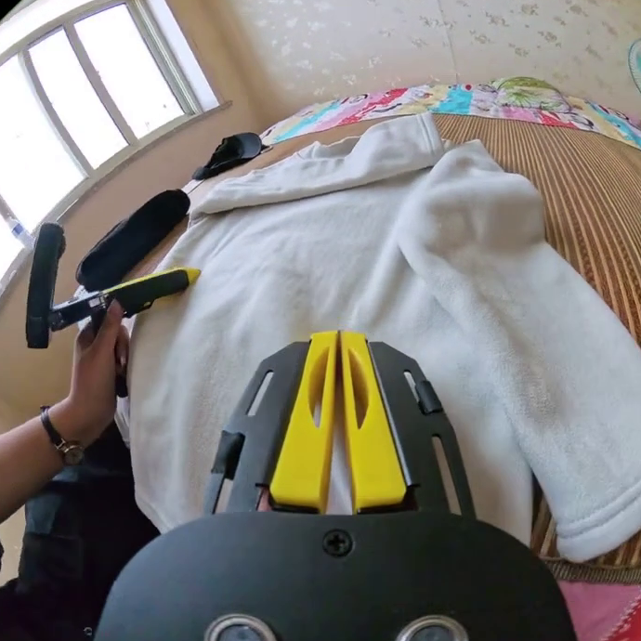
From where the picture was taken, pixel x=364, y=271 is about 22.9 cm away.
The estimated depth of pixel x=519, y=440 from the camera is 9.9 cm.
The straight-line distance between pixel x=285, y=169 and pixel x=249, y=221 is 15.9 cm.
For pixel x=240, y=209 versus pixel x=186, y=343, closer to the camera is pixel x=186, y=343.
